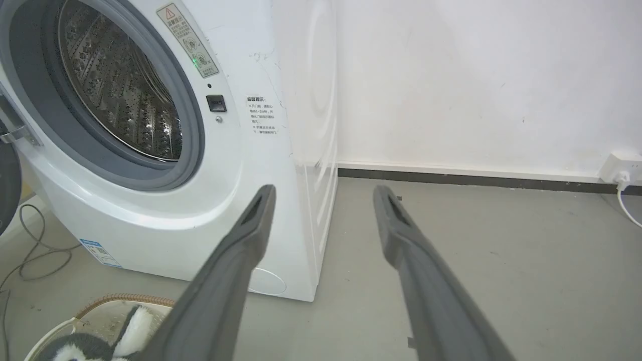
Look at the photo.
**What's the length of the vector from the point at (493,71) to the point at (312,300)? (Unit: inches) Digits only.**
30.3

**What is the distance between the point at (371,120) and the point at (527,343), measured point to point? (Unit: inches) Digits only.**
26.7

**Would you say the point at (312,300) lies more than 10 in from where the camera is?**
Yes.

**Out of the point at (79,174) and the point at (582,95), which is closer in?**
point at (79,174)

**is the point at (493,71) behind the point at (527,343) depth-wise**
Yes.

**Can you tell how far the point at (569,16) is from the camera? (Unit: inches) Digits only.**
22.3

